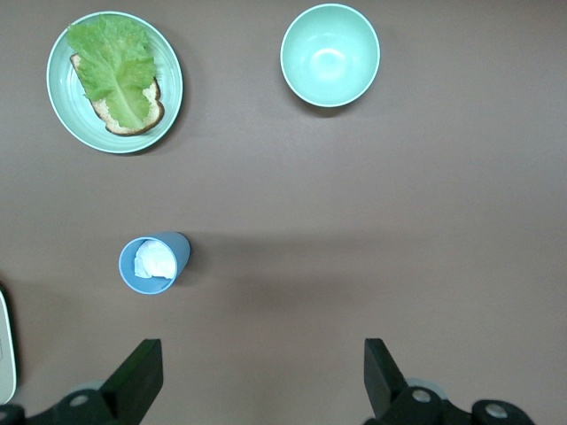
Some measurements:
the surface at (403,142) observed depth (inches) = 21.0
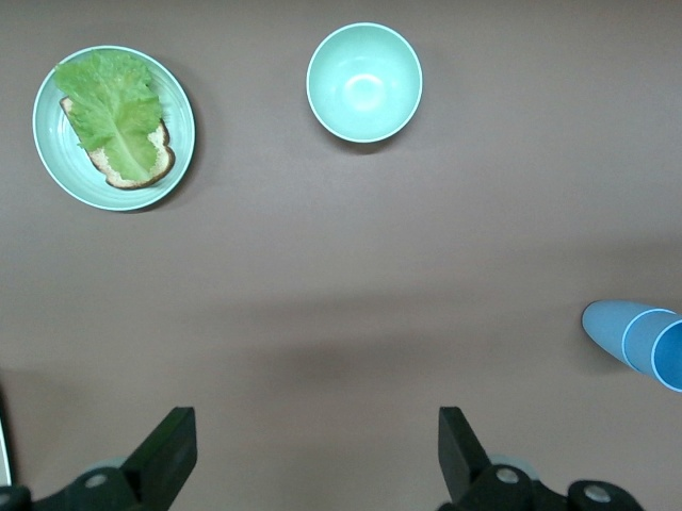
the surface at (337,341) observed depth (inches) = 22.5
